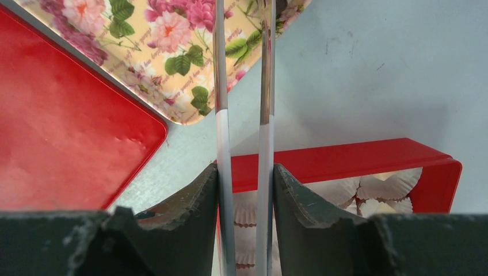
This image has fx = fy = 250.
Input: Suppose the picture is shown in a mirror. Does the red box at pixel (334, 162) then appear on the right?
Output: no
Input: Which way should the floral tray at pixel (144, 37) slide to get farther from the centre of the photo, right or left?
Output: left
